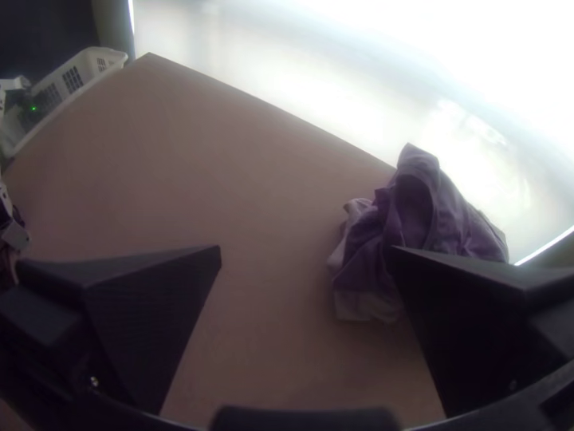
- estimated 3D distance, the surface at <258, 15> to the surface at <218, 81> (mm): 226
- additional distance the surface at <258, 15> beyond the surface at <288, 346> (mm): 215
- est. distance the surface at <171, 21> to the surface at <113, 41> (mm): 653
- depth at the surface at <413, 277> (mm): 86
- camera range to the surface at <218, 81> (mm): 689
